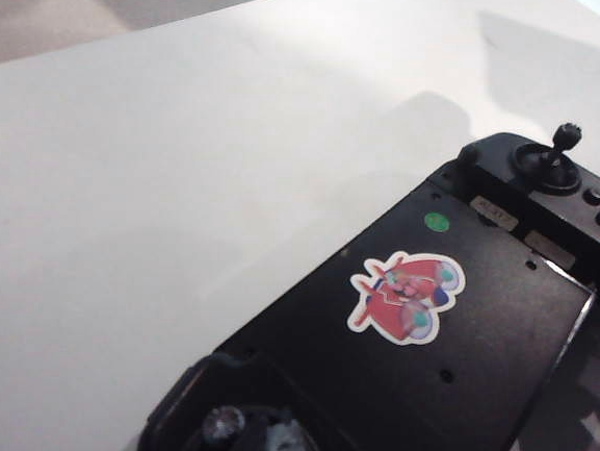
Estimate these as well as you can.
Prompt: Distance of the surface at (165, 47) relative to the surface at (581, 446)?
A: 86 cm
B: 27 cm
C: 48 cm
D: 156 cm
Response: B

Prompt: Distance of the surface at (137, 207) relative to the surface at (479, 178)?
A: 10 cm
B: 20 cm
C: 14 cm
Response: C

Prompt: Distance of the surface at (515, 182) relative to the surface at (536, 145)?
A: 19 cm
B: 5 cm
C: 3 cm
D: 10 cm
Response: C

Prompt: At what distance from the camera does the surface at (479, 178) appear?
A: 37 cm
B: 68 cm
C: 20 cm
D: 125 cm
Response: C

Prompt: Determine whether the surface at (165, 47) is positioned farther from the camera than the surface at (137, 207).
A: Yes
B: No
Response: A

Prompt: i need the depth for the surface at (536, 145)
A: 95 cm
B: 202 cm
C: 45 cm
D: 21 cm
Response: D

